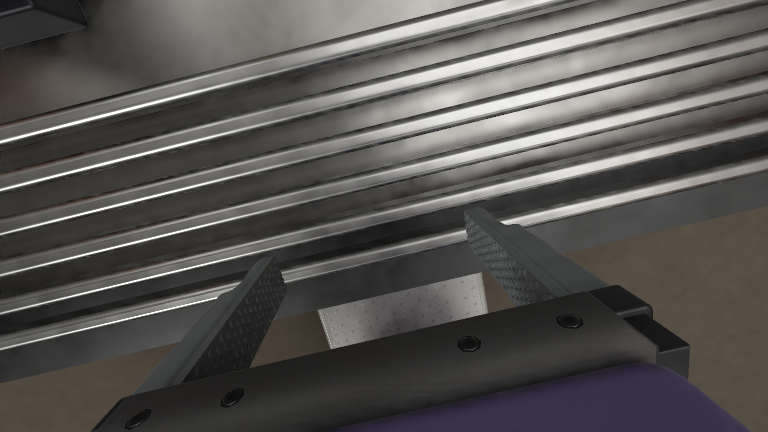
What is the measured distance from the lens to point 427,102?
24.7 cm

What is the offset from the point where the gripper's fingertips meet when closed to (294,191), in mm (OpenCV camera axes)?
(-58, -38, 41)

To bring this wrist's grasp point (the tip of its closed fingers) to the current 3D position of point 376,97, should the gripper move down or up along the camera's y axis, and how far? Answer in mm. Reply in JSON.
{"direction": "up", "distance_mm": 100}

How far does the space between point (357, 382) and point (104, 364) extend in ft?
5.417

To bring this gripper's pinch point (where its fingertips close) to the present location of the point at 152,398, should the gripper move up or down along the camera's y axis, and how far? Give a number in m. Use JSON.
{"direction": "down", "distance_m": 0.021}

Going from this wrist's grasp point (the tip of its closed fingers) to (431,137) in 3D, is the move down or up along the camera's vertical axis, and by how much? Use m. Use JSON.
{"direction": "up", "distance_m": 0.084}

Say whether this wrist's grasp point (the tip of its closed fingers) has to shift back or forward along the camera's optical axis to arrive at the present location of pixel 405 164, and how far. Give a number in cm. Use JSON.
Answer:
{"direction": "forward", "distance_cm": 3.9}

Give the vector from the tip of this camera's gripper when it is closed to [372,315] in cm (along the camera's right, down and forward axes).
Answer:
(-2.9, 28.6, 79.0)

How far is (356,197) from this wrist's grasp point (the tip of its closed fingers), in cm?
9.1

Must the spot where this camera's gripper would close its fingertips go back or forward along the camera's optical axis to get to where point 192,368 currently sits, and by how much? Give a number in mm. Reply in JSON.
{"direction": "back", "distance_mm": 86}

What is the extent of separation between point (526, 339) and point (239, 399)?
0.059 m

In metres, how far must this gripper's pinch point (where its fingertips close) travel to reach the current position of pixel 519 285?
0.089

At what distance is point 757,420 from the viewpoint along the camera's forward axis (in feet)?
4.660

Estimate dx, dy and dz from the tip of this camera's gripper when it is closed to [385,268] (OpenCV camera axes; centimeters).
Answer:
(0.8, 2.7, 10.1)

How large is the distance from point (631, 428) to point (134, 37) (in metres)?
0.322

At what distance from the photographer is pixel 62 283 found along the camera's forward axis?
0.794ft

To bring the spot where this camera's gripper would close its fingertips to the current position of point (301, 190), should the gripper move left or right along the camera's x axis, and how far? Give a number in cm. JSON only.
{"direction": "left", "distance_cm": 5.3}

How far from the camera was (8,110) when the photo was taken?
0.237 meters

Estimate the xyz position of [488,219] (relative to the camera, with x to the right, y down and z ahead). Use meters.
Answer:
(0.052, 0.002, 0.156)

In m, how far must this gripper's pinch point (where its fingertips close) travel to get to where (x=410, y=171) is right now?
0.070
